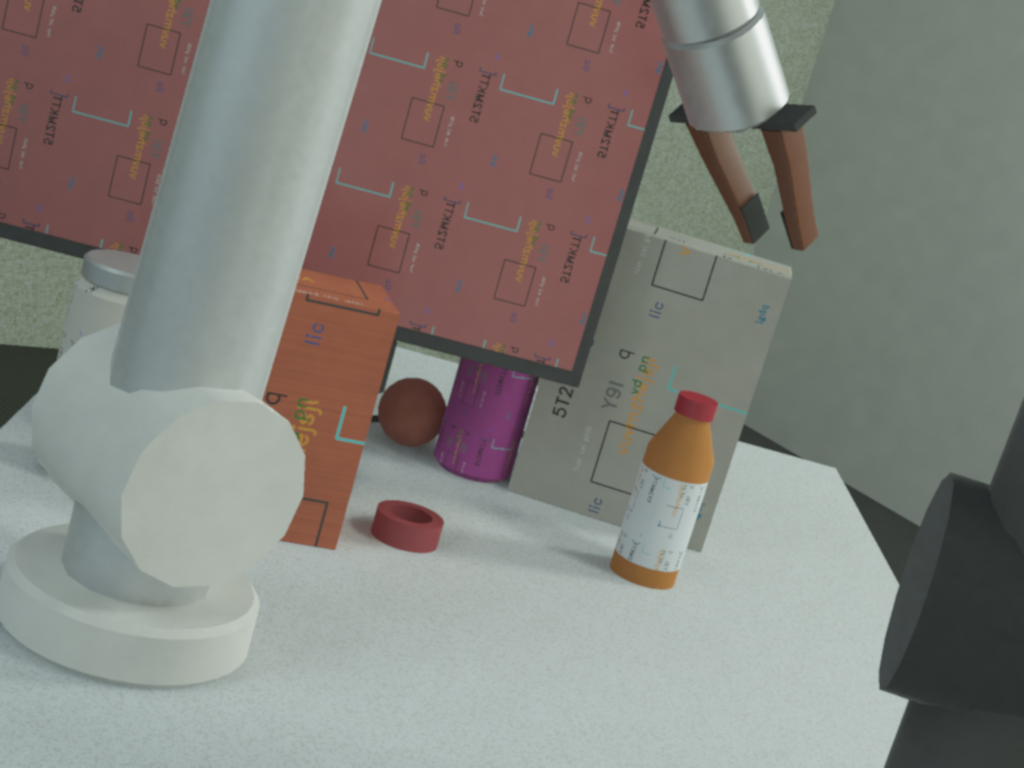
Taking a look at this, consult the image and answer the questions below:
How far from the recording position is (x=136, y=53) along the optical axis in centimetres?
127.1

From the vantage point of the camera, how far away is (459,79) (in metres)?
1.288

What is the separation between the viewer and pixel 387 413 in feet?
4.724

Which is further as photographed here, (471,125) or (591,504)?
(591,504)

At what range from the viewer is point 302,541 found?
1192 millimetres

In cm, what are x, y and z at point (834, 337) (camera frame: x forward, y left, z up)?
(484.3, -87.8, 12.7)

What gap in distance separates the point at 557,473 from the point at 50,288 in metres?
2.724

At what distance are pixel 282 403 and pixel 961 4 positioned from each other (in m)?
3.793

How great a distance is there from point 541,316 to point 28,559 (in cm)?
49.2

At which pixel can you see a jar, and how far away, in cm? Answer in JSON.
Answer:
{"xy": [484, 421], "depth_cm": 140.6}

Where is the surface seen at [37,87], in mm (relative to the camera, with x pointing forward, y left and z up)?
(1274, 340, 213)

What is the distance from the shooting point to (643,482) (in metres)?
1.294

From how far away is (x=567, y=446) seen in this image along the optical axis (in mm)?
1410

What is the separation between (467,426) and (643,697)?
0.361 meters

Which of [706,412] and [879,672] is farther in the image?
[706,412]

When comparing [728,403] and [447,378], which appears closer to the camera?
[728,403]

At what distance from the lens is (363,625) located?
109.5 centimetres

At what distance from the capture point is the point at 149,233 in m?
0.928
